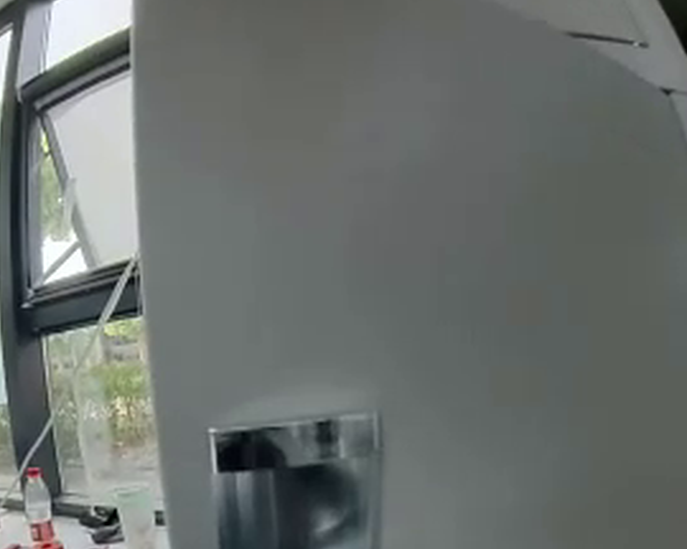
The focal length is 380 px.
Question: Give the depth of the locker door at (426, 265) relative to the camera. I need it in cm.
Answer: 10.5 cm

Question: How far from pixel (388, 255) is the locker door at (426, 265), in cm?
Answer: 1.0 cm

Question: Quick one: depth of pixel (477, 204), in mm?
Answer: 113 mm

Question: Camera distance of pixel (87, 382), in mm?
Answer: 936 mm

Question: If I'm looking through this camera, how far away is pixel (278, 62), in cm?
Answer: 11.4 cm

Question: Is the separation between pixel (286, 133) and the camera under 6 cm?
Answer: nope

